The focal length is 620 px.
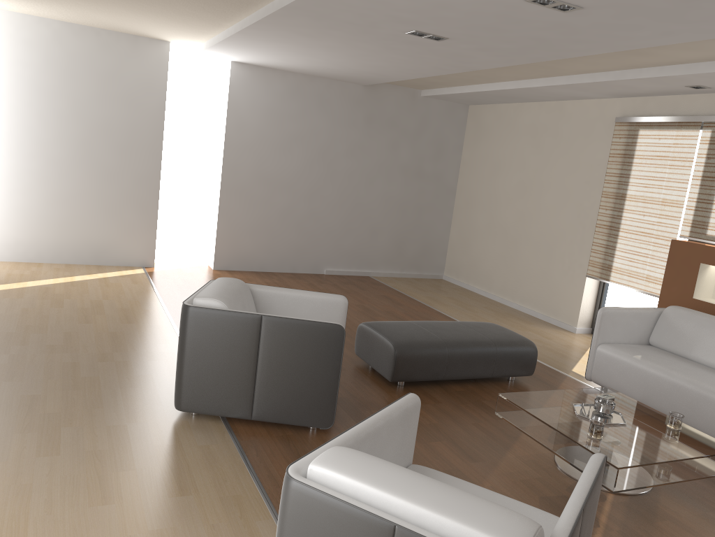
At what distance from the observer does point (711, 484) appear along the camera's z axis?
3.49 metres

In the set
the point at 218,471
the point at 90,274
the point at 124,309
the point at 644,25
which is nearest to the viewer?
the point at 218,471

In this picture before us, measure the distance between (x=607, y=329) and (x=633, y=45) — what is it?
6.92 ft

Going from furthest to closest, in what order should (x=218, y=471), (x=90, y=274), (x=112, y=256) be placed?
1. (x=112, y=256)
2. (x=90, y=274)
3. (x=218, y=471)

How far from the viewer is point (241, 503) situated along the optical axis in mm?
2724

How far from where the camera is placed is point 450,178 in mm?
8864

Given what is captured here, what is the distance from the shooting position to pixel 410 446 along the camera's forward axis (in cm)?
245

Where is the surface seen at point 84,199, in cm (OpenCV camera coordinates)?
(-305, -77, 693)

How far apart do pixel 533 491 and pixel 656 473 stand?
621 millimetres

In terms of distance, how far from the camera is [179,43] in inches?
275

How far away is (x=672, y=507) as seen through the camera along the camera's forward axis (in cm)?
318

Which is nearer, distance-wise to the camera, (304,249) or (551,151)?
(551,151)

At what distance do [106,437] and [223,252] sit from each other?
4687 millimetres

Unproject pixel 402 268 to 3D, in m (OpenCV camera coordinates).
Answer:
(0.64, 0.00, 8.84)

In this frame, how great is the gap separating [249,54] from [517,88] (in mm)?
2890

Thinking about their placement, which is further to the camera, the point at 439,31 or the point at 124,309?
the point at 124,309

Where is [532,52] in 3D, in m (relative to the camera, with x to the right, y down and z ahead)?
(1.33, -1.64, 4.72)

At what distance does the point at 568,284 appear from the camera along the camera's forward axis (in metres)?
6.90

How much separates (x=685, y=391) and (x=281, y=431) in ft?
8.88

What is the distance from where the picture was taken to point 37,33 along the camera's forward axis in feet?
21.1

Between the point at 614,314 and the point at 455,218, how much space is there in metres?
4.25

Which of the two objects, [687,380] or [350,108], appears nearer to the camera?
[687,380]

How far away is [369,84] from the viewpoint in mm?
8059
